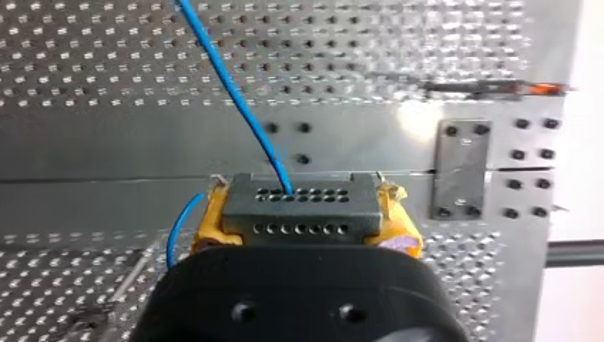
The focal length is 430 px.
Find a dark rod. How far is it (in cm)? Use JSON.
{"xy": [569, 252], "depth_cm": 48.8}
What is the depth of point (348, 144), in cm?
40.8
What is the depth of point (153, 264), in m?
0.419
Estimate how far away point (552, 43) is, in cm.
40.2
